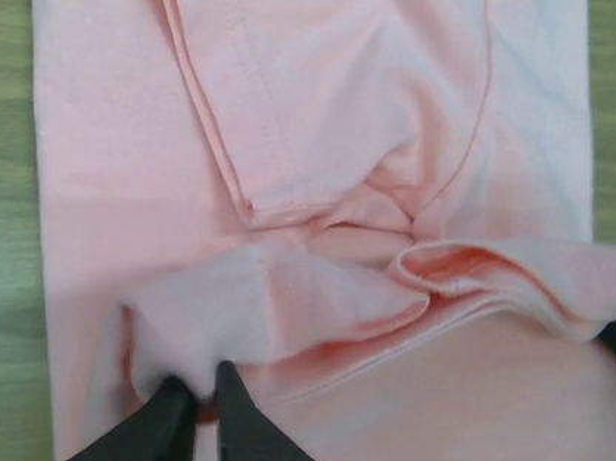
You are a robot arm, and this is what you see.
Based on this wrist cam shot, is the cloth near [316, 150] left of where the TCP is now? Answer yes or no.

no

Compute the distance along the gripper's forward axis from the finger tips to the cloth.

11 cm

